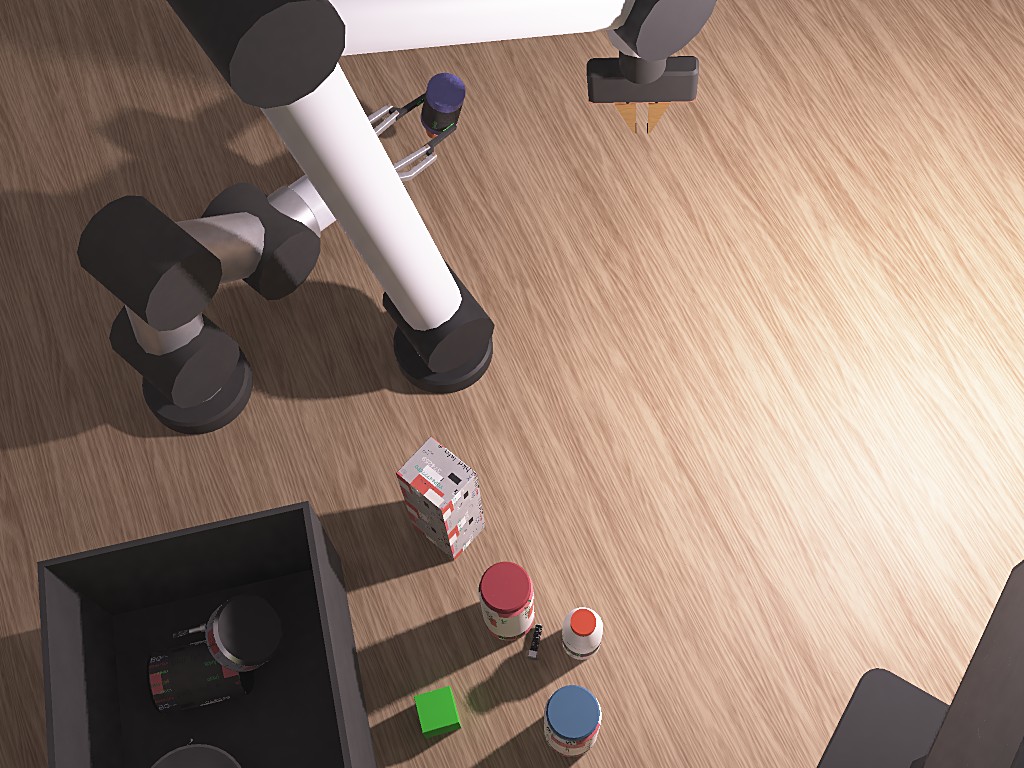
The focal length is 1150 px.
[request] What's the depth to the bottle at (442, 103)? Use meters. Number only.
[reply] 1.58
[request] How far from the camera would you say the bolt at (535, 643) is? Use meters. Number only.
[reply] 1.41
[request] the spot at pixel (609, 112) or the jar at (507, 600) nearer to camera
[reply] jar at (507, 600)
